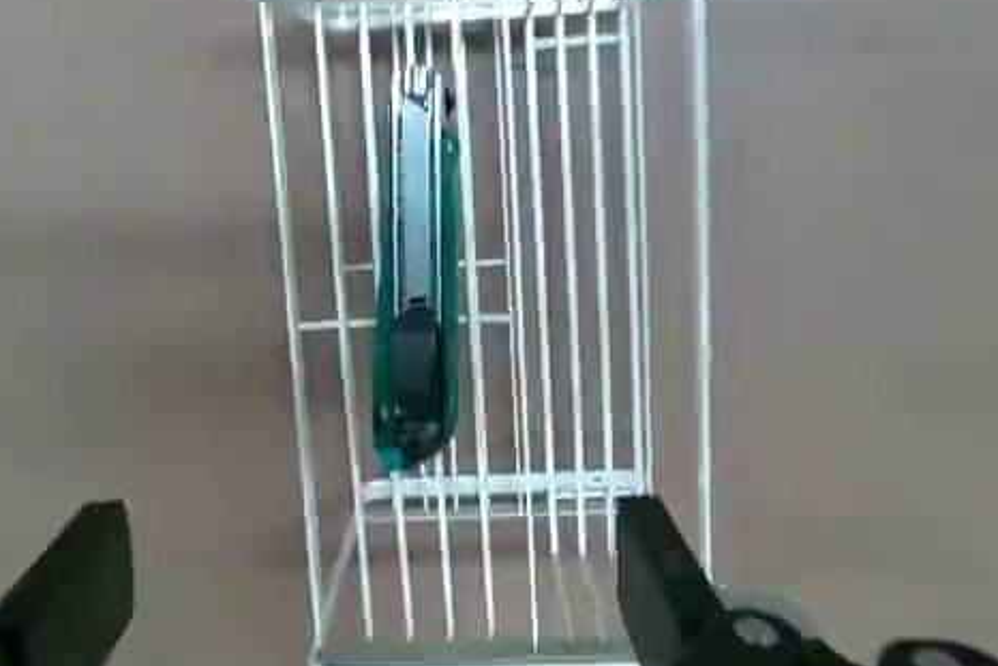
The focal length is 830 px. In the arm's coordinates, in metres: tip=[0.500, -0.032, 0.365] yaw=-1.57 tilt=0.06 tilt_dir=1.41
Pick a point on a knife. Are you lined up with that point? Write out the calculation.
Knife: pixel (414, 283)
Going straight down, the gripper lands at: (442, 273)
Error right in the image: about -0.013 m
Error up in the image: about -0.004 m
Image right, in the arm's axes = (cos(yaw), sin(yaw)) = (cos(-1.57), sin(-1.57)) = (0.001, -1.000)
Image up, in the arm's axes = (-sin(yaw), cos(yaw)) = (1.000, 0.001)
Move = error right * image right + error up * image up = -0.013 * (0.001, -1.000) + (-0.004) * (1.000, 0.001) = (-0.004, 0.013) m
New position = tip + move = (0.500, -0.032) + (-0.004, 0.013) = (0.496, -0.019) m
Length of the move = sqrt((-0.004)^2 + 0.013^2) = 0.014 m
Lined up (within 0.02 m)? 0.014 < 0.02, so yes
